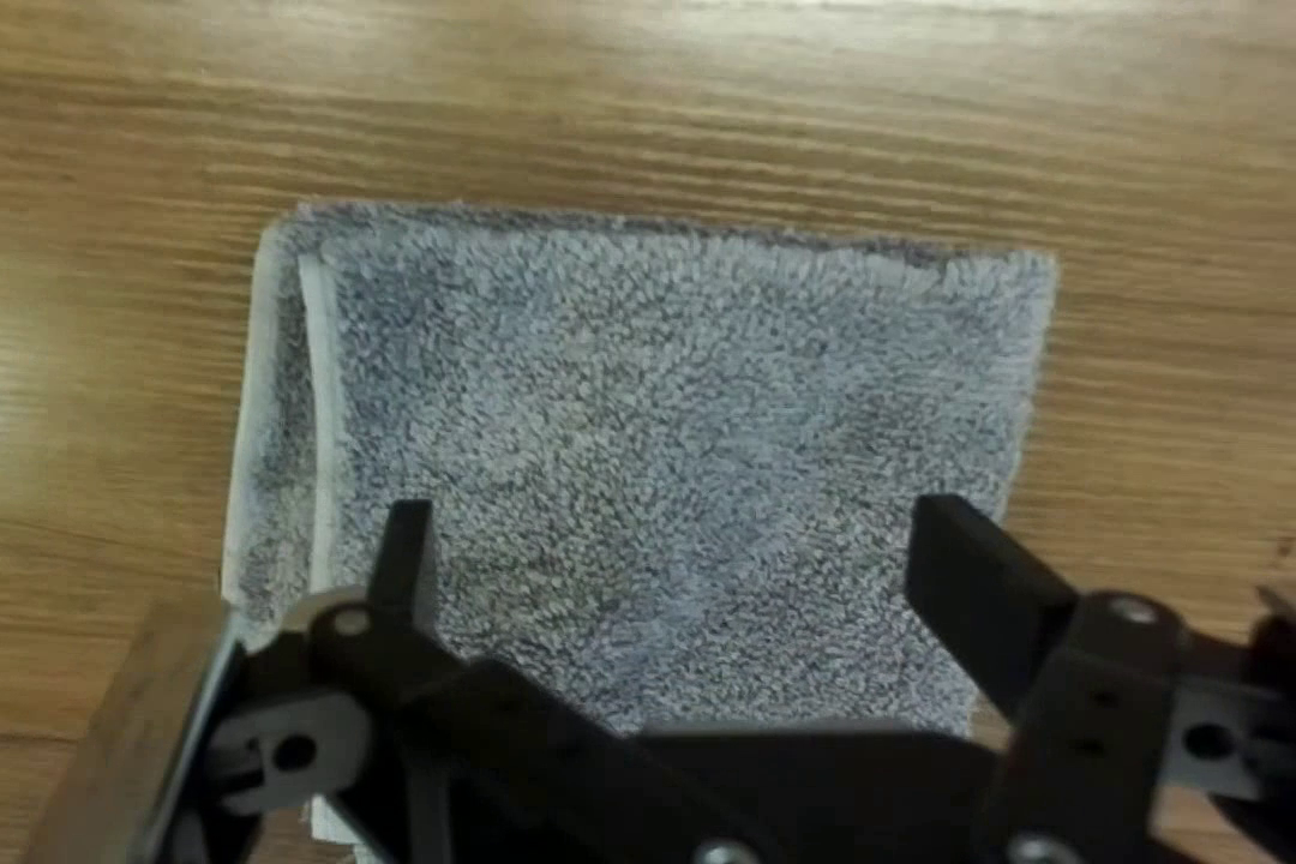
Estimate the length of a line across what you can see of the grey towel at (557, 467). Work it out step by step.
True size: about 20.4 cm
Endpoints: (237, 442), (1003, 504)
Apparent size = sqrt((1003 - 237)^2 + (504 - 442)^2) = 769 px
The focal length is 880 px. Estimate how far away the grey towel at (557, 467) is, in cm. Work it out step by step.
Distance from the camera = focal length * true size / apparent size = 880 * 20.4 / 769 = 23.3 cm
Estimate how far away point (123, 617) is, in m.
0.26
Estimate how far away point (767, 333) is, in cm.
22.3
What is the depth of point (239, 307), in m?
0.24
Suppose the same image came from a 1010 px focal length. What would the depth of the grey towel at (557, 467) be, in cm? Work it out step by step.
Distance from the camera = focal length * true size / apparent size = 1010 * 20.4 / 769 = 26.8 cm
